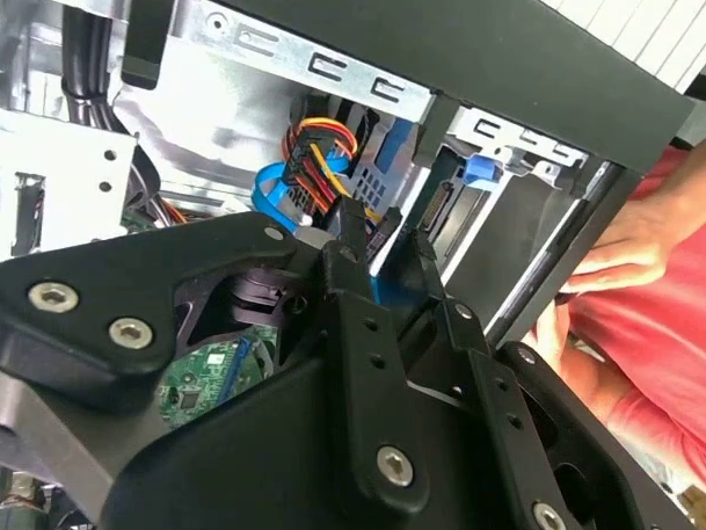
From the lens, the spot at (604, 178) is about 21.8 cm away.
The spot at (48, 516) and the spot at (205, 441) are 37.4 cm apart.
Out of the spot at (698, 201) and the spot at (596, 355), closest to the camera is the spot at (698, 201).
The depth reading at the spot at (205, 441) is 6.1 cm.
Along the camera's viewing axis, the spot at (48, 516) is 33.0 cm out.
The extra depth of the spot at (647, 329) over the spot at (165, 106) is 44.3 cm.
